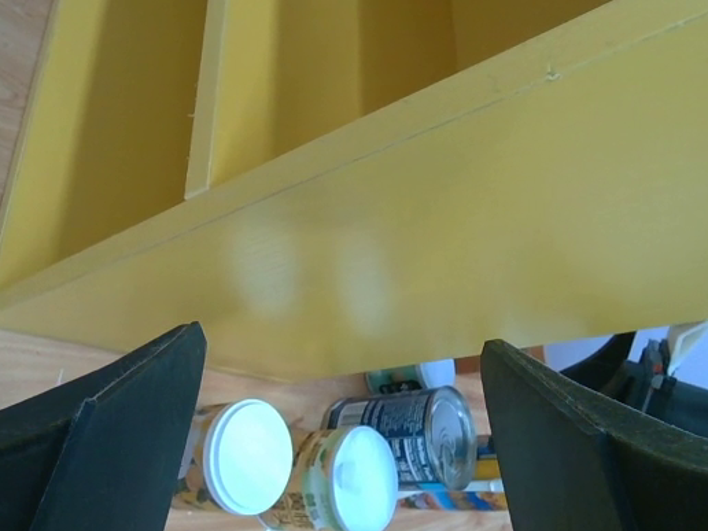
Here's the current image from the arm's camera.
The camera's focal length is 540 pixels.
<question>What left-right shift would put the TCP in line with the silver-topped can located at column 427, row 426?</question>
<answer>right: 6.5 centimeters</answer>
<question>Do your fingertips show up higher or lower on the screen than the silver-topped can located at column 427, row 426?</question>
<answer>higher</answer>
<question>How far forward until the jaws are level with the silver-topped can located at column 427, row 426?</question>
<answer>approximately 10.0 centimeters</answer>
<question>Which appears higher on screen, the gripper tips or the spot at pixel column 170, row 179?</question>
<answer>the spot at pixel column 170, row 179</answer>
